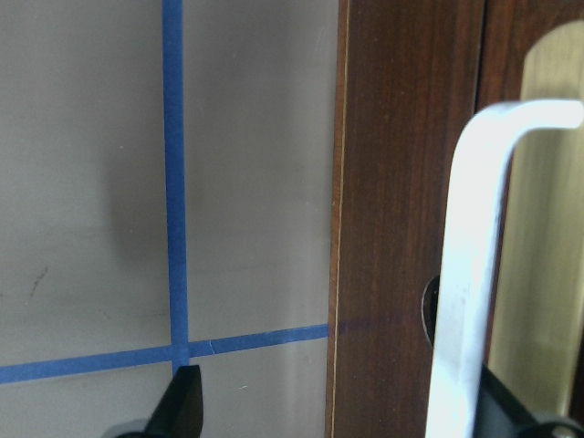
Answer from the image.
lateral correction for the pale metal handle at (x=465, y=275):
right
